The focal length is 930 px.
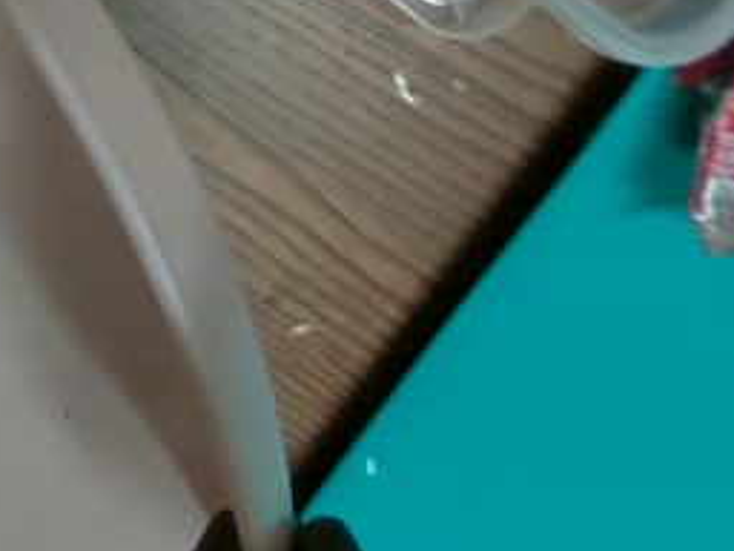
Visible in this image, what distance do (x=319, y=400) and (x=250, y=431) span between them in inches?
8.14

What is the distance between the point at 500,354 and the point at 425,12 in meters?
0.11

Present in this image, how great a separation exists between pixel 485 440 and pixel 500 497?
25mm

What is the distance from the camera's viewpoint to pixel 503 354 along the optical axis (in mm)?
304

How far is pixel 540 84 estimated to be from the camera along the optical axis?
0.898 feet

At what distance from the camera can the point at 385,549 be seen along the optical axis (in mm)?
318

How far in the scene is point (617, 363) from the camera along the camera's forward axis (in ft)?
1.05

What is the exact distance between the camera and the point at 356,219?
269 mm

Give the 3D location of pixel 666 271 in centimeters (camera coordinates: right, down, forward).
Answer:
(9.6, -0.2, 31.2)

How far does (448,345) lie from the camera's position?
292 mm

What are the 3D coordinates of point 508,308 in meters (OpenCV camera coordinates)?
(0.043, 0.010, 0.297)

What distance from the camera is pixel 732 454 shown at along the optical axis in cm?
35.6

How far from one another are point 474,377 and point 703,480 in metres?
0.11

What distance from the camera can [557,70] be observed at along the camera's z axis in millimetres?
273

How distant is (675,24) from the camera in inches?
6.41

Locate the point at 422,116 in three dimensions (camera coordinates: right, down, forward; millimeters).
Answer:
(15, -45, 264)

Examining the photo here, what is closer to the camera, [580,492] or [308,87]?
[308,87]

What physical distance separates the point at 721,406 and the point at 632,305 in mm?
62

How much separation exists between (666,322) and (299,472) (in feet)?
0.43
